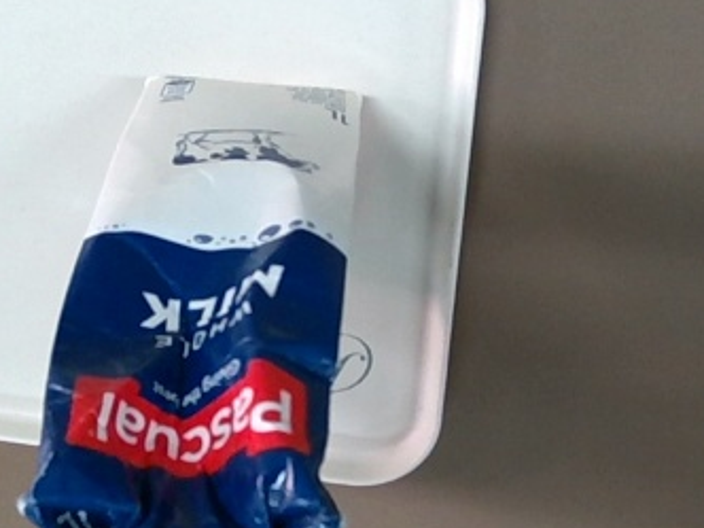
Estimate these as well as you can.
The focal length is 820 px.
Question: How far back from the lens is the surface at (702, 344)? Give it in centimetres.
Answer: 32.1

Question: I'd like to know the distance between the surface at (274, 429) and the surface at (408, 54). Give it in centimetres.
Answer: 18.9

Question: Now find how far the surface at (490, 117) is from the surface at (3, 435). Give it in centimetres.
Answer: 25.4

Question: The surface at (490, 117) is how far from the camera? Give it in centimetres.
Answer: 30.1

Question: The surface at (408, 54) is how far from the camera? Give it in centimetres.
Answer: 29.5

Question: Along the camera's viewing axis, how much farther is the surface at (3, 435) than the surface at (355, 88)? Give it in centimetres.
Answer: 6.0

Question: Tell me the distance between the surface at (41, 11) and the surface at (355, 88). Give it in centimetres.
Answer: 12.3

